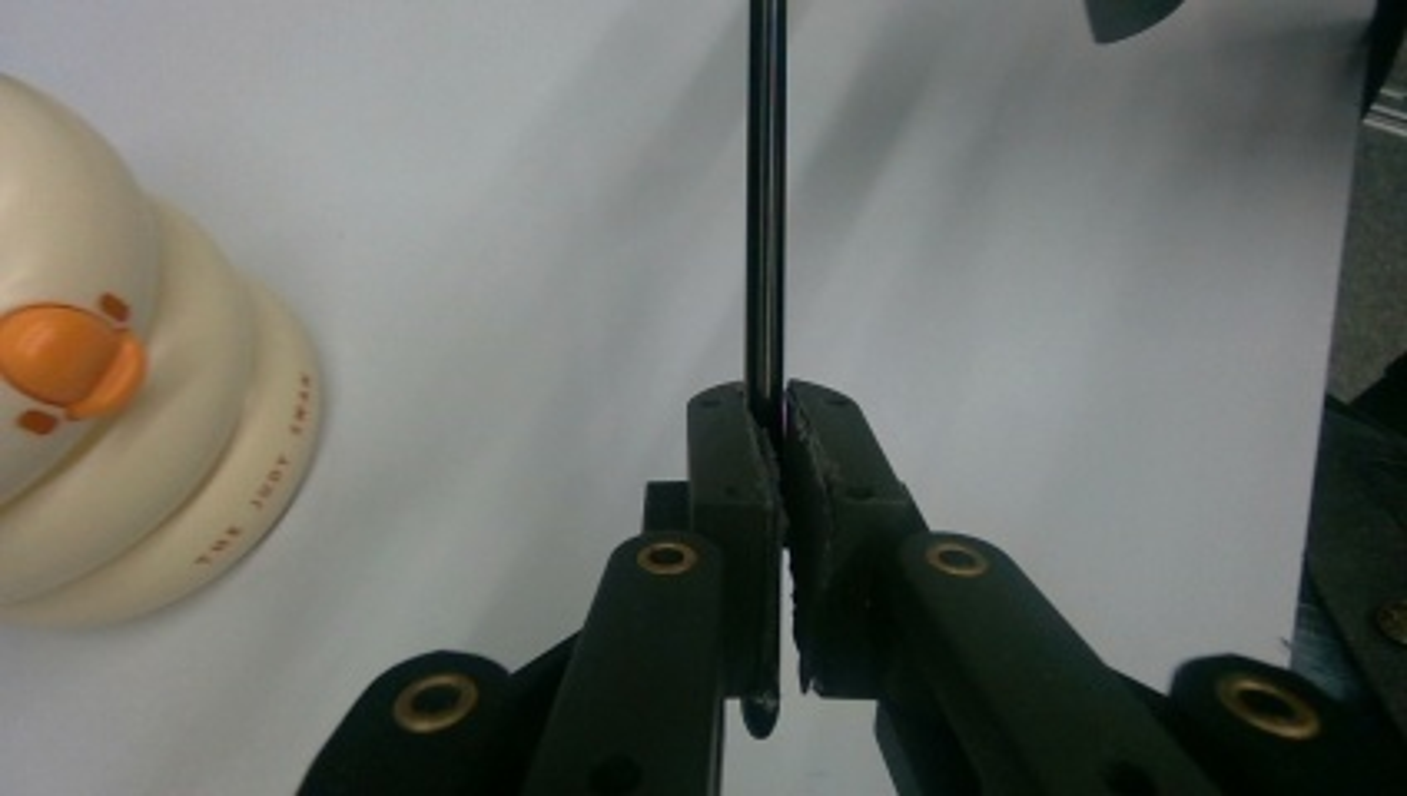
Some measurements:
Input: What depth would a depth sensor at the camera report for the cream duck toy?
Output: About 14.5 cm from the camera.
